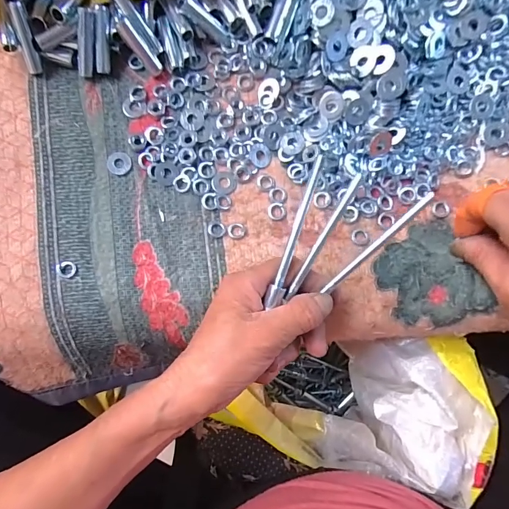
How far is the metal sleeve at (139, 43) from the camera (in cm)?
28.3
